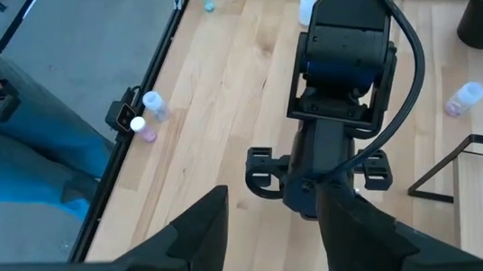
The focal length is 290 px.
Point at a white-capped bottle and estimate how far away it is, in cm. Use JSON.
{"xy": [154, 103], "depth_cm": 53.7}
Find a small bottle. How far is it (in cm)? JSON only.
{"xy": [469, 94], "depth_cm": 47.2}
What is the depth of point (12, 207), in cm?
143.0
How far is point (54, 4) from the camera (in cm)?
196.2
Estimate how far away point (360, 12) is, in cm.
23.1
